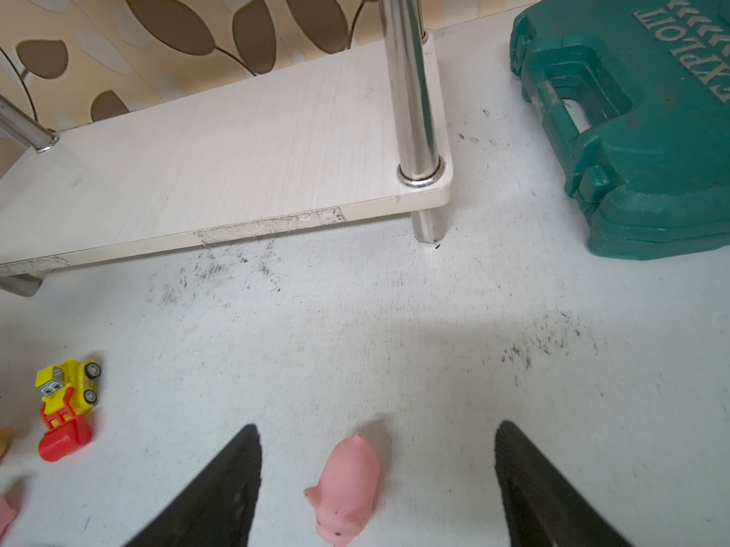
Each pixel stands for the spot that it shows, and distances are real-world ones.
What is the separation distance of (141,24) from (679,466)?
707 mm

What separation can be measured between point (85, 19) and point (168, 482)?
0.592 metres

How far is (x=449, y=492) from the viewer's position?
0.172 metres

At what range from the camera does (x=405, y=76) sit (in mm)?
149

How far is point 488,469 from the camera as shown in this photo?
172mm

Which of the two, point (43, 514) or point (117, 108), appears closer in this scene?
point (43, 514)

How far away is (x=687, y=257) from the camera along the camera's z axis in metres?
0.195

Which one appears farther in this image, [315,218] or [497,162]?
[497,162]

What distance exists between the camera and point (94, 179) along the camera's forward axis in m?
0.348

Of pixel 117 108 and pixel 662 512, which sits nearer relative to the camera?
pixel 662 512

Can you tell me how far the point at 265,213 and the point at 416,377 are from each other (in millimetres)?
157

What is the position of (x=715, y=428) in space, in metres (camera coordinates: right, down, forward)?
(0.178, 0.074, 0.153)

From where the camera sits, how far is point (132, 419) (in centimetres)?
25.5

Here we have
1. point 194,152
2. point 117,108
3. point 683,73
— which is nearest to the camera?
point 683,73

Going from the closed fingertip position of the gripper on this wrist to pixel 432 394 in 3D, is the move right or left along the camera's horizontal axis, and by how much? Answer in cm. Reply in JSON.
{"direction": "right", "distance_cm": 4.1}

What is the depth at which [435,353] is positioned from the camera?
0.694ft

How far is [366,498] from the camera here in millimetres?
167

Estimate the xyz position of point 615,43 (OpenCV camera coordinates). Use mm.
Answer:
(184, -158, 219)

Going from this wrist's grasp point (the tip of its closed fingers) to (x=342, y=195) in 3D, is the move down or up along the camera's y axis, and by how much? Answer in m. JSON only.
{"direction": "up", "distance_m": 0.101}

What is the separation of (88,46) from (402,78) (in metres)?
0.597

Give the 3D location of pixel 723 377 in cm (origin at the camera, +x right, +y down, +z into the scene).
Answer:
(19.3, 5.2, 16.1)

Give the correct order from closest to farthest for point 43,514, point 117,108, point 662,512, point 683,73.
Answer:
point 662,512, point 683,73, point 43,514, point 117,108

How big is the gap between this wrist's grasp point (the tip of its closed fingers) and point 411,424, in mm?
109

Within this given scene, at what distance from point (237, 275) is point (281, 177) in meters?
0.107

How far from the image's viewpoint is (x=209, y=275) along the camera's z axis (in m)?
0.312

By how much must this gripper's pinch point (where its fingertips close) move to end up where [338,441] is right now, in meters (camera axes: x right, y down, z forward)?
(-0.019, 0.053, 0.106)

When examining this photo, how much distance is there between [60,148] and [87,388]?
0.339m
